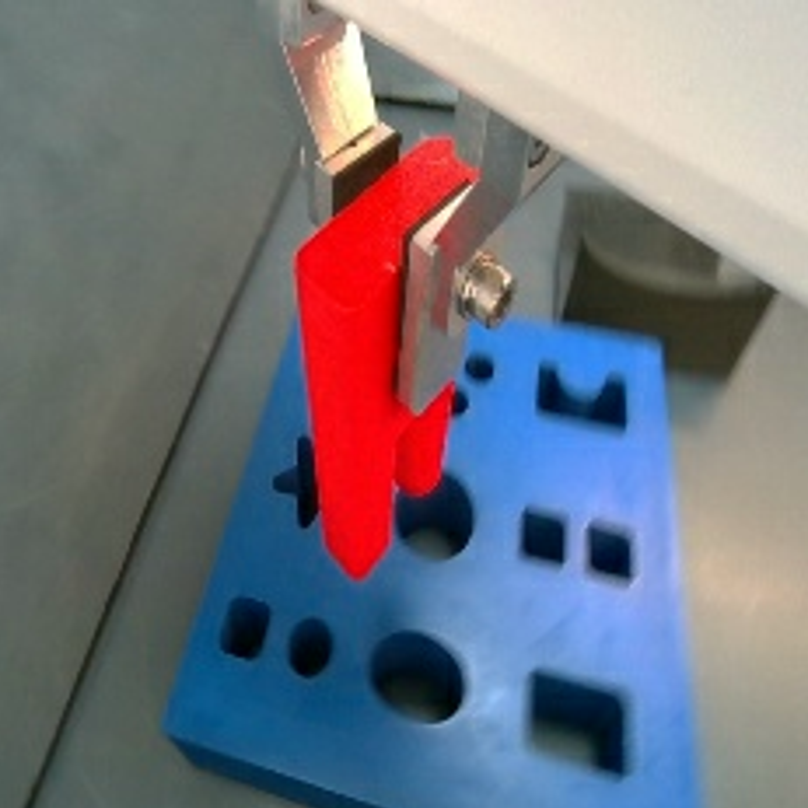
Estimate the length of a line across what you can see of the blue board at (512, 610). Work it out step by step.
Physical size ≈ 23.0 cm
Edge pixels: (201, 610), (680, 610)
Size in the image = 680 - 201 = 479 px
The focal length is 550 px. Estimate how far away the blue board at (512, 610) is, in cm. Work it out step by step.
Distance = focal length * physical size / size in the image = 550 * 23.0 / 479 = 26.4 cm
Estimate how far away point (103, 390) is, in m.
0.341
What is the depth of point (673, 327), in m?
0.360
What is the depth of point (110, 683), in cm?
30.6
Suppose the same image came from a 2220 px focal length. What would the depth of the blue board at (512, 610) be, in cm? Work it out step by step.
Distance = focal length * physical size / size in the image = 2220 * 23.0 / 479 = 106.6 cm
